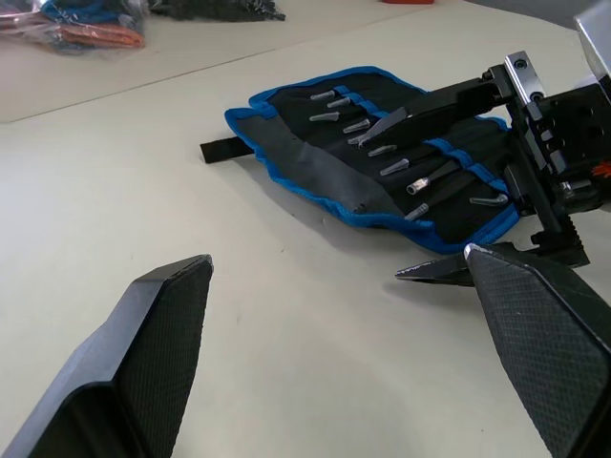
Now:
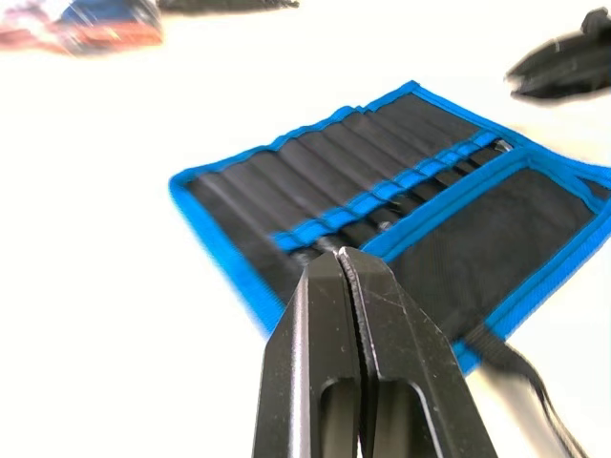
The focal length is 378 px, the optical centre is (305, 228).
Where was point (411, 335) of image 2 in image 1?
on the gripper
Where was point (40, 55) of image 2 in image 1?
[20, 45]
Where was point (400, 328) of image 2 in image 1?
on the gripper
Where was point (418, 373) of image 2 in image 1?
on the gripper
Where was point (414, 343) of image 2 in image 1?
on the gripper
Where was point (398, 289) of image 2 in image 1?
on the gripper
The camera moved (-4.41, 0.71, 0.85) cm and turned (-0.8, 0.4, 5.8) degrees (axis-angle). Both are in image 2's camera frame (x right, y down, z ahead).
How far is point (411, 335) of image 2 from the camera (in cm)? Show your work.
Match in image 1: it moves with the camera, so can't triangulate
Depth ≈ 6.3 cm
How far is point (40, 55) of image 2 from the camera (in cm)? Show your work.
Match in image 1: (20, 45)
Lens distortion: small
Corrected for the turn = (20, 45) rotated by (0.8, -0.4, -5.8) degrees = (-4, 68)
Shift in x = -4 - 40 = -44 px
Pixels from centre = -4 - 305 = -309 px
Depth = (focal length * move right - pixels from centre * move ahead) / shift = (378 * (-4.41) - (-309) * 0.85) / (-44) = (-1666.98 - (-262.65)) / (-44) = -1404.33 / (-44) = 31.9 cm
